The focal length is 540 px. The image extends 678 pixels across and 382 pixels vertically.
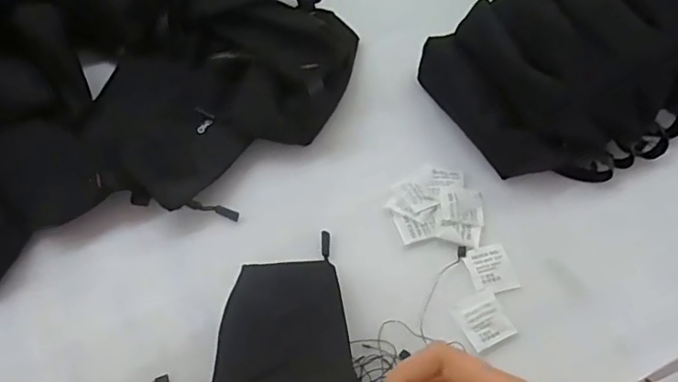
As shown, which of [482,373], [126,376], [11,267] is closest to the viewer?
[482,373]

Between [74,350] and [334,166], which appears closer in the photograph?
[74,350]

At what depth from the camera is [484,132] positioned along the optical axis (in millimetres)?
538

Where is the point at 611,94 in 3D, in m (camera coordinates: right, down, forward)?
(0.251, -0.088, 0.514)

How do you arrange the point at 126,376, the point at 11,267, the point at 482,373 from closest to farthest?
the point at 482,373
the point at 126,376
the point at 11,267

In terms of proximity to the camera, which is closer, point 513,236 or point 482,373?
point 482,373

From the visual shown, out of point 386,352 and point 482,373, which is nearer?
point 482,373

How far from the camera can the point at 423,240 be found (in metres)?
0.492

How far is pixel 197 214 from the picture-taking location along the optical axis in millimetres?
506

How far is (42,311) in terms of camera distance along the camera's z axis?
463 millimetres

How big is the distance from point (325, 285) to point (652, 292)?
280 mm

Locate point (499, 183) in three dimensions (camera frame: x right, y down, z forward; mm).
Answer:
(152, -7, 523)

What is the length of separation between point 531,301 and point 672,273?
5.05 inches

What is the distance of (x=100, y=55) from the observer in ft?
1.972

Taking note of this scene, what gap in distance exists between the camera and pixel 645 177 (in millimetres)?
518

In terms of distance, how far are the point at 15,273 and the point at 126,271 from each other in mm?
101

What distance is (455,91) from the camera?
0.561 m

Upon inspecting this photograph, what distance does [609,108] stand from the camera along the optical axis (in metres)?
0.516

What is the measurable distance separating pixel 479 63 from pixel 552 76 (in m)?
0.070

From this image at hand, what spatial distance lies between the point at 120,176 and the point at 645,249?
47.5cm

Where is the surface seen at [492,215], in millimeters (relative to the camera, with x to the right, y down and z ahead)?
(141, 23, 507)

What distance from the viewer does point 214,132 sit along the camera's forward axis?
52.9cm

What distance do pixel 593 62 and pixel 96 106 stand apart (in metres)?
0.473
